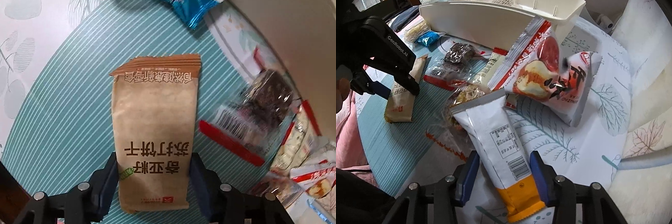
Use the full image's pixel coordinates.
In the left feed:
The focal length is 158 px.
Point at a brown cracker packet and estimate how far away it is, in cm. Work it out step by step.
Position in the image: (155, 123)
Endpoints: (113, 135), (194, 132)
Size in pixels = √((194 - 113)² + (135 - 132)²) = 81 px
Actual size ≈ 5.3 cm
Depth = focal length × actual size / size in pixels = 158 × 5.3 / 81 = 10.3 cm
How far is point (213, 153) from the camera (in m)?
0.11
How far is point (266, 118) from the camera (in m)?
0.11
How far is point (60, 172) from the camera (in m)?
0.12
